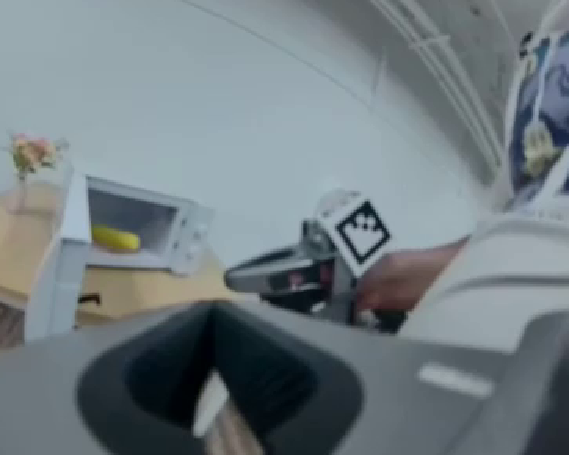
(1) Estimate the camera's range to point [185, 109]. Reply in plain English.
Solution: It's about 120.6 centimetres away.
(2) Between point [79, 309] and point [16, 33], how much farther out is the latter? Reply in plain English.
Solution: 11.7 centimetres more distance.
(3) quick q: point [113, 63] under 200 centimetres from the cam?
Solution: yep
